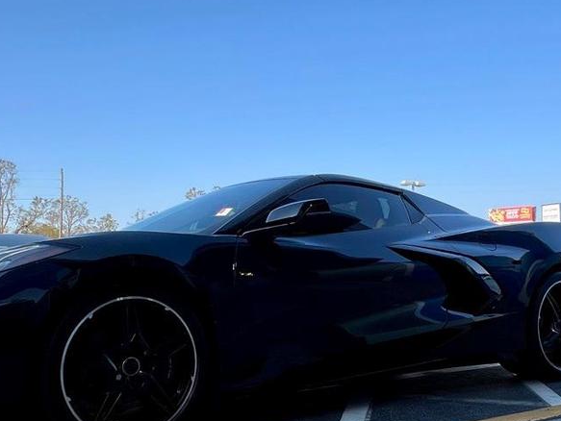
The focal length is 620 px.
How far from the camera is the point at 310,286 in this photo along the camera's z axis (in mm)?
3025

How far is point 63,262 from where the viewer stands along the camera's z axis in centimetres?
241

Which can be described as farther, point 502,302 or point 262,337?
point 502,302

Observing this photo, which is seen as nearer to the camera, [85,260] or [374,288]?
[85,260]

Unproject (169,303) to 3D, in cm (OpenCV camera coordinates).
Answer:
(-48, 40, 263)

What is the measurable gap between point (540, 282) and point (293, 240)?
6.44 feet

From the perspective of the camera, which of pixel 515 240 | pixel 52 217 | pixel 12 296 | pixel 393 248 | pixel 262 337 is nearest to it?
pixel 12 296

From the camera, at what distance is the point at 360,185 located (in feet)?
12.2

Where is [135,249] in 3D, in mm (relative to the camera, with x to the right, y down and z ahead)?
(-623, 167, 2594)

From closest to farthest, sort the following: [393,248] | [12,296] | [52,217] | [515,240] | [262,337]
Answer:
1. [12,296]
2. [262,337]
3. [393,248]
4. [515,240]
5. [52,217]

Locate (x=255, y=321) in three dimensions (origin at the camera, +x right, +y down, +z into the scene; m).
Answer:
(-0.12, 0.52, 2.83)

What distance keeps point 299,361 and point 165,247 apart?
872 millimetres

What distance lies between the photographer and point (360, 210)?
3591 millimetres

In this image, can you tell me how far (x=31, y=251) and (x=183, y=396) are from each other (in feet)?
2.97

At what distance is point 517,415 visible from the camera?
3.35m

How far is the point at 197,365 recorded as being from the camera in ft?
8.70

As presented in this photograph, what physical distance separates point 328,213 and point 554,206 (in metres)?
56.0

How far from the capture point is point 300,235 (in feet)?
10.2

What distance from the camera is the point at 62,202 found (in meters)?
37.4

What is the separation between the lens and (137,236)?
2.65 metres

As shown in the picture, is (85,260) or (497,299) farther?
(497,299)

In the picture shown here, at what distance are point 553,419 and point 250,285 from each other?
1778 mm

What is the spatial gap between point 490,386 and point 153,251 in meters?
2.68
